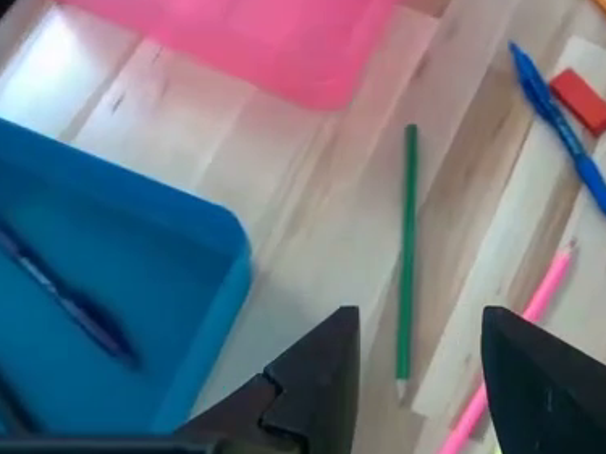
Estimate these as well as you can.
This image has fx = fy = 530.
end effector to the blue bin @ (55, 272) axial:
19 centimetres
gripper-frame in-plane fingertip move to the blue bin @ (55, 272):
Left by 21 centimetres; down by 7 centimetres
